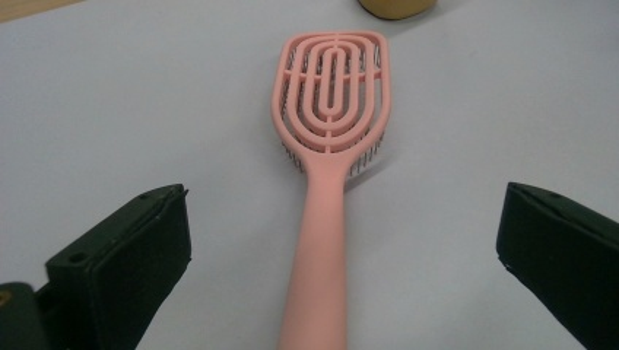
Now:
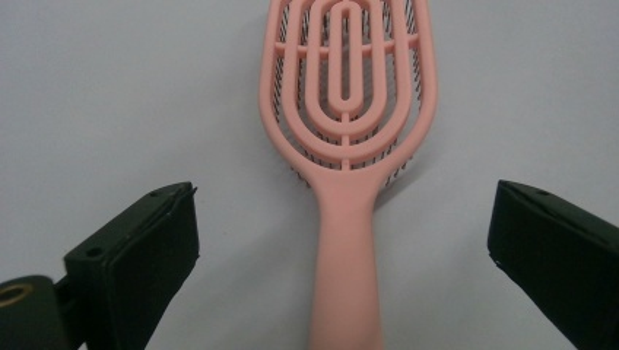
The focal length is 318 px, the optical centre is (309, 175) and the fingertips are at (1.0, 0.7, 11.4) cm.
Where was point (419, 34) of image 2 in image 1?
[382, 68]
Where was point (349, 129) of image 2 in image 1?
[331, 126]
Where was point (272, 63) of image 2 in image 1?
[281, 83]
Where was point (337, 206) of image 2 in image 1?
[320, 176]
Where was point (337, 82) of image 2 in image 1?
[326, 98]
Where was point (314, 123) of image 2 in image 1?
[308, 122]
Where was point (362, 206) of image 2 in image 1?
[338, 180]
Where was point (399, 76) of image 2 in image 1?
[367, 95]
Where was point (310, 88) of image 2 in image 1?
[306, 100]
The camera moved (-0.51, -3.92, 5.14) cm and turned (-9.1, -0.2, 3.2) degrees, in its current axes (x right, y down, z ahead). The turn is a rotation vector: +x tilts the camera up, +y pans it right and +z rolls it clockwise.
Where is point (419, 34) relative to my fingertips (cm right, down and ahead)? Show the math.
Same point in image 1: (382, 68)
Lens distortion: small
Corrected for the turn = (382, 68) rotated by (9.1, 0.2, -3.2) degrees = (380, 4)
Shift in x = 380 − 419 = -39 px
Pixels from centre = 380 − 309 = 71 px
Depth = (focal length × move right − pixels from centre × move ahead) / shift = (318 × (-0.51) − 71 × 5.14) / (-39) = (-162.18 − 364.94) / (-39) = -527.12 / (-39) = 13.5 cm
Right of the camera = (x − centre x) × depth / focal length = (419 − 309) × 13.5 / 318 = 4.7 cm
Down from the camera = (y − centre y) × depth / focal length = (34 − 175) × 13.5 / 318 = -6.0 cm
Offset = (right, down, depth) − fingertips = (4.7, -6.0, 13.5) − (1.0, 0.7, 11.4) = (3.7, -6.7, 2.1) cm
Would the fingertips close on that exact spot? no
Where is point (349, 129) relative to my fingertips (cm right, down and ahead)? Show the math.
Same point in image 1: (331, 126)
Lens distortion: small
Corrected for the turn = (331, 126) rotated by (9.1, 0.2, -3.2) degrees = (329, 71)
Shift in y = 71 − 129 = -58 px
Pixels from centre = 71 − 175 = -104 px
Depth = (focal length × move down − pixels from centre × move ahead) / shift = (318 × (-3.92) − (-104) × 5.14) / (-58) = (-1246.56 − (-534.56)) / (-58) = -712 / (-58) = 12.3 cm
Right of the camera = (x − centre x) × depth / focal length = (349 − 309) × 12.3 / 318 = 1.5 cm
Down from the camera = (y − centre y) × depth / focal length = (129 − 175) × 12.3 / 318 = -1.8 cm
Offset = (right, down, depth) − fingertips = (1.5, -1.8, 12.3) − (1.0, 0.7, 11.4) = (0.5, -2.5, 0.9) cm
Would the fingertips close on that exact spot? no
